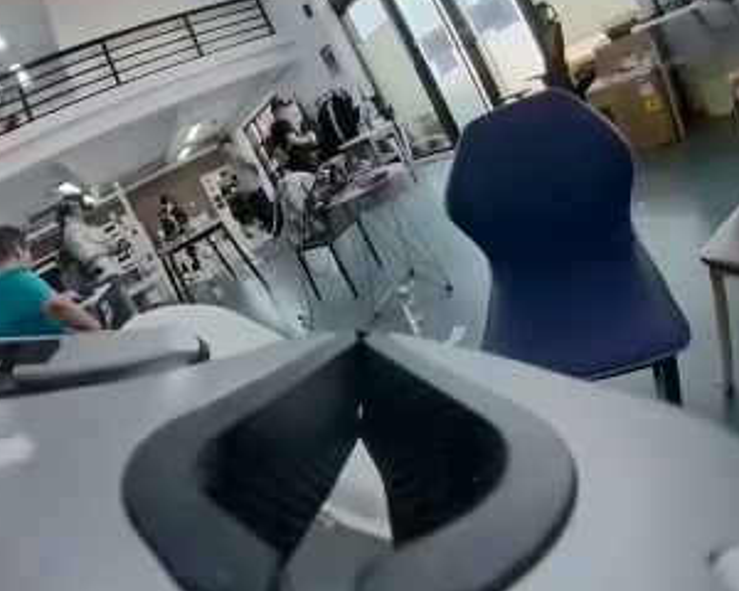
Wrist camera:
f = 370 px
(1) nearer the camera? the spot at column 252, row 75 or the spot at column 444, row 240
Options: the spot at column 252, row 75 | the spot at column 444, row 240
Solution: the spot at column 444, row 240
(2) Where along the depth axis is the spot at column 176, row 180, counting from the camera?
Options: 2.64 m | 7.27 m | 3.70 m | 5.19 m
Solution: 5.19 m
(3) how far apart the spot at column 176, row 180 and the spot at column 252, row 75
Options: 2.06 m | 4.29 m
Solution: 2.06 m
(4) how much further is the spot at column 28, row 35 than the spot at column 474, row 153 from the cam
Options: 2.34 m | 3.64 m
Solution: 2.34 m
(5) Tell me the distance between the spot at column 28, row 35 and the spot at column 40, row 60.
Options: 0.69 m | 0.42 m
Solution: 0.69 m
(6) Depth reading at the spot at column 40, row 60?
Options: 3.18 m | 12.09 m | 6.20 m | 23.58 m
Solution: 3.18 m
